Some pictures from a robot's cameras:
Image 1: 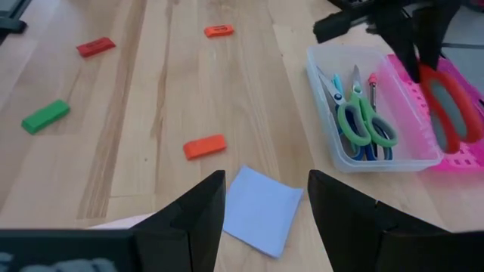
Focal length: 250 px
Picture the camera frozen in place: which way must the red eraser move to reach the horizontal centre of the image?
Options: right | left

right

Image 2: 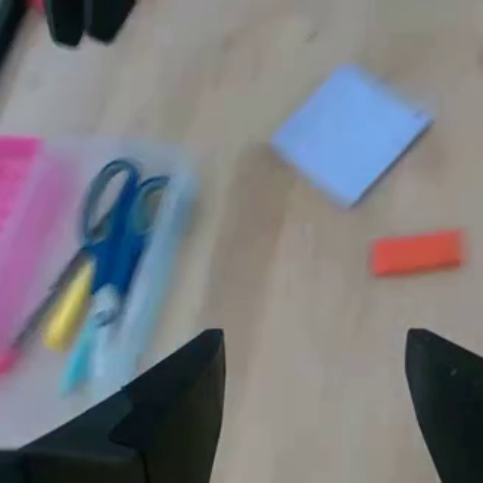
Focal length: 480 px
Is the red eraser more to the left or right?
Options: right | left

right

